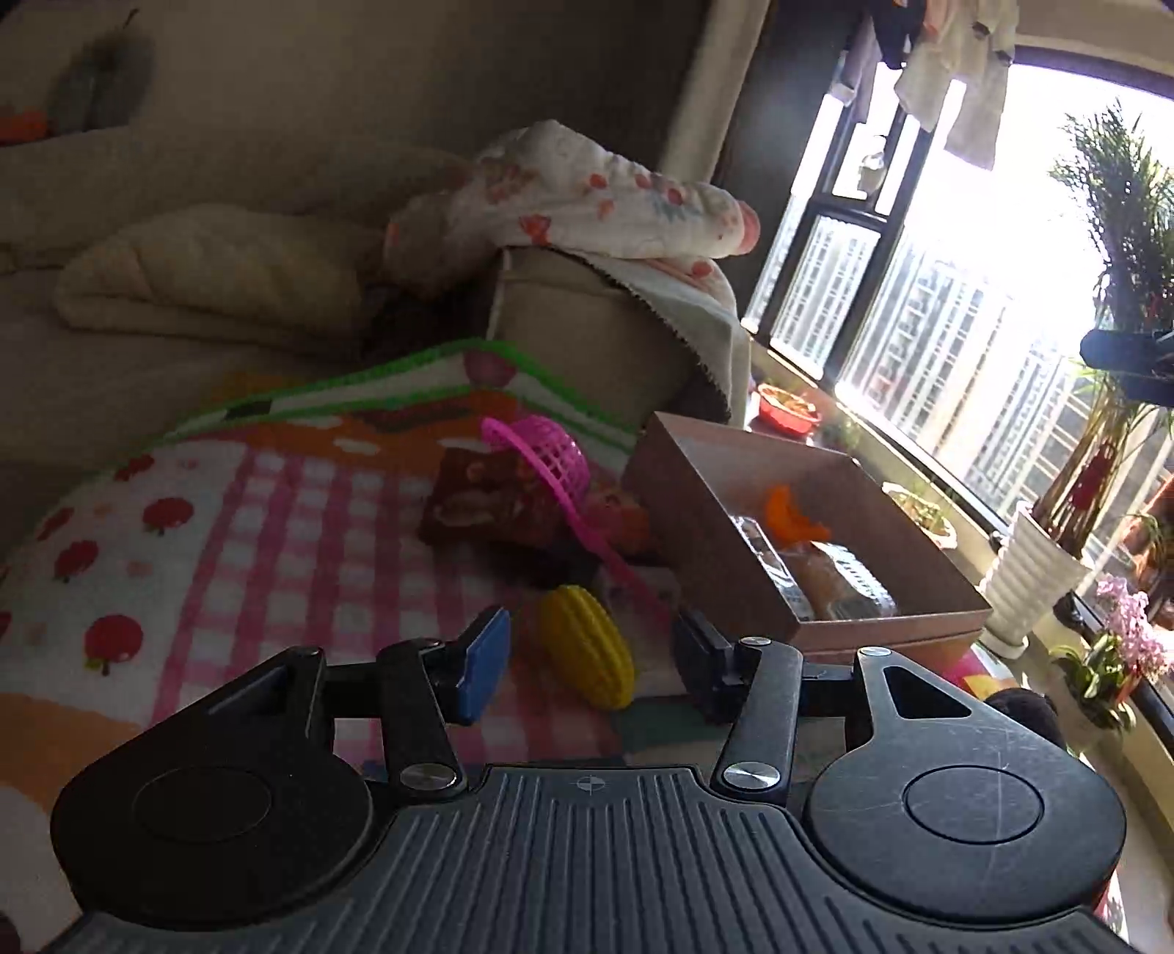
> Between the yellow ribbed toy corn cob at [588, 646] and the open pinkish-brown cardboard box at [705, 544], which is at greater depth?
the open pinkish-brown cardboard box
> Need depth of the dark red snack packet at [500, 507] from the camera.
around 28.9 centimeters
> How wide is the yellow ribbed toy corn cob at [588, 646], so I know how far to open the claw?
around 3.4 centimeters
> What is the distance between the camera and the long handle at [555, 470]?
around 29.1 centimeters
